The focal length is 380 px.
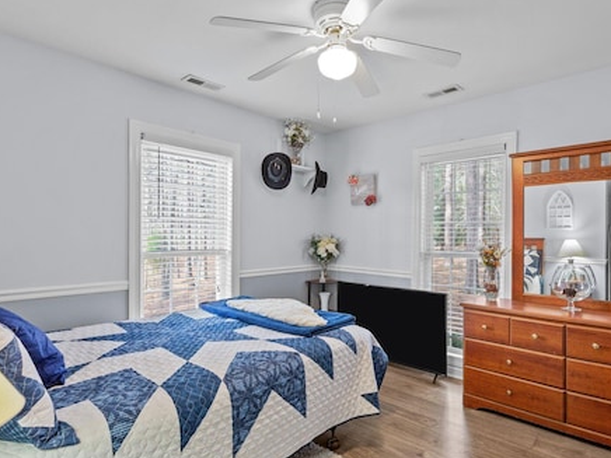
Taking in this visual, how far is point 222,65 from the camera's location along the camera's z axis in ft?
9.61

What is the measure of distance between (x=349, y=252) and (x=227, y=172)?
63.8 inches

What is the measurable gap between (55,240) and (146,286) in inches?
28.9

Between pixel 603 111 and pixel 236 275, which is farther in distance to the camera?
pixel 236 275

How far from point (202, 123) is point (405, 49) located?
7.10ft

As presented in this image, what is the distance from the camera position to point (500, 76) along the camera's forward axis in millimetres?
2864

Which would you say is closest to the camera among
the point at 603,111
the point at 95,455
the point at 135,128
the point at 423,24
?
the point at 95,455

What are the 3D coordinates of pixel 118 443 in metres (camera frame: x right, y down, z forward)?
(-0.69, 0.80, 1.51)

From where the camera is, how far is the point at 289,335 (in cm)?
251

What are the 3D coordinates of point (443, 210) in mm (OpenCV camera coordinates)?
(1379, -178, 3666)

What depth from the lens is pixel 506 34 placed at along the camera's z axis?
2267 millimetres

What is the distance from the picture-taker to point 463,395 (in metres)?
2.90

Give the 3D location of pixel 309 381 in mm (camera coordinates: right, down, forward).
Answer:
(31, 859, 2148)

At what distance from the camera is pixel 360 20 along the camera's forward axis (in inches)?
70.4

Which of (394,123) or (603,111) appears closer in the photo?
(603,111)

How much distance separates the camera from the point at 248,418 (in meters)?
1.87

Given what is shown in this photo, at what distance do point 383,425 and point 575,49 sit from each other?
9.47 ft

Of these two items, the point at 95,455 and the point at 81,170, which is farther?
the point at 81,170

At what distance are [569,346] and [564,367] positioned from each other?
151 mm

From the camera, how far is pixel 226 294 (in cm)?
380

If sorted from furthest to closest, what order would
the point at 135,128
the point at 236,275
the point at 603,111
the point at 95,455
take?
the point at 236,275 → the point at 135,128 → the point at 603,111 → the point at 95,455

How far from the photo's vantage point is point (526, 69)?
2.72 metres

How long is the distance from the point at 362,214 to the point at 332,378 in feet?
7.63
